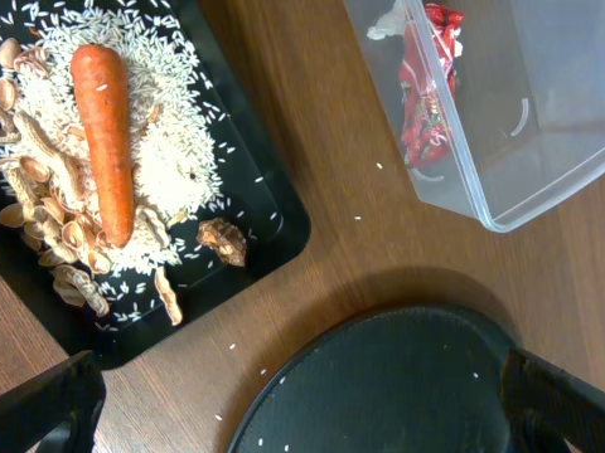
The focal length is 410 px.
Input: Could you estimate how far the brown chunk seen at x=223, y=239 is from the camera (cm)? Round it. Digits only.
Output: 31
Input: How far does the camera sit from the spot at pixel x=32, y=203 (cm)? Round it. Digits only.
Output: 26
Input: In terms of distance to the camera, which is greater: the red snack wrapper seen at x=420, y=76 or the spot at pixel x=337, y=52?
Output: spot at pixel x=337, y=52
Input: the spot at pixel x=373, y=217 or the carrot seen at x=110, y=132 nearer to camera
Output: carrot seen at x=110, y=132
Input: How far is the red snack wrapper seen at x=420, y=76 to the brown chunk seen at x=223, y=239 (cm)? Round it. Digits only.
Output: 18
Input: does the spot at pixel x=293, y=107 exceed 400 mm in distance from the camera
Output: no
